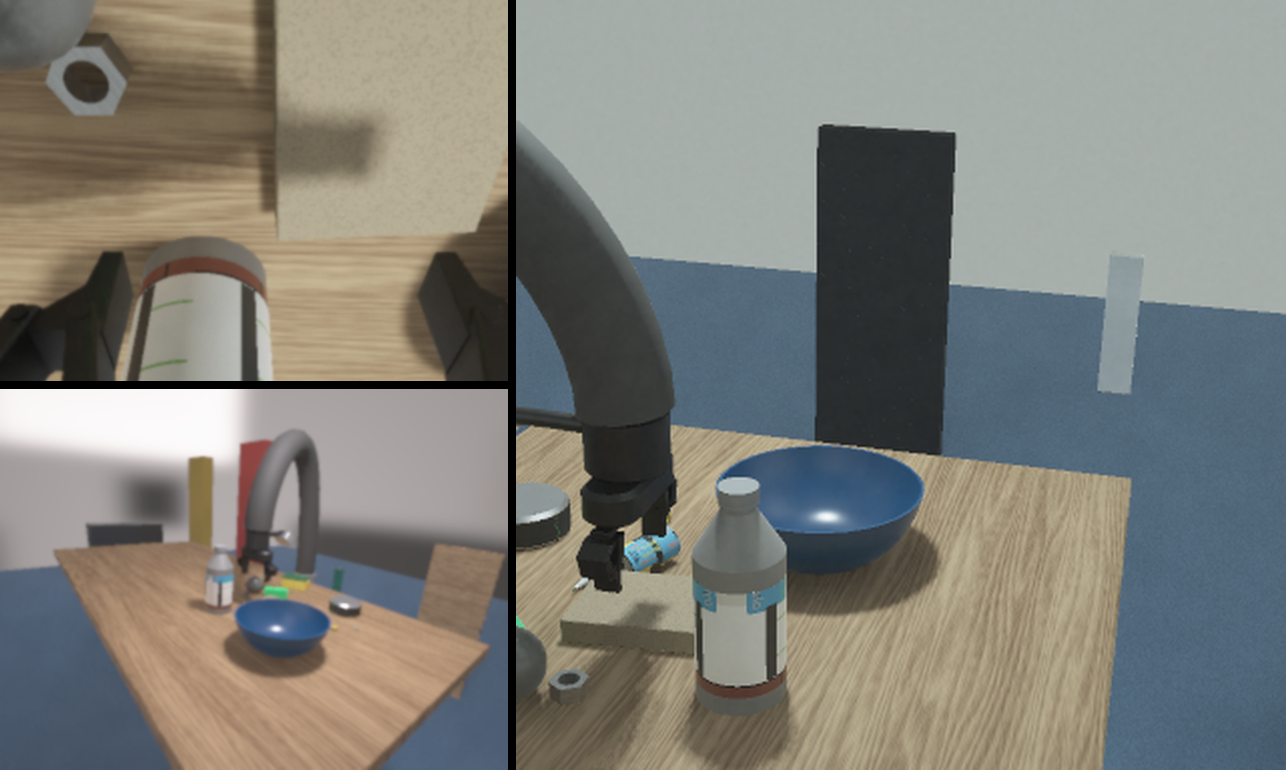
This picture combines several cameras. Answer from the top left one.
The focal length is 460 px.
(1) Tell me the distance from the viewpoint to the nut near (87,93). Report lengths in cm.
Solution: 17.7cm
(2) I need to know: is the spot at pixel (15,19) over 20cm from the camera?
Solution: nope
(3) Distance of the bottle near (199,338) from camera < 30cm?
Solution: yep
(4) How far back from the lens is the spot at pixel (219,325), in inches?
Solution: 7.5in
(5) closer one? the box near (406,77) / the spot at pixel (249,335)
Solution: the box near (406,77)
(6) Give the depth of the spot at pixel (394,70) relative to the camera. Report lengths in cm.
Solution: 16.1cm
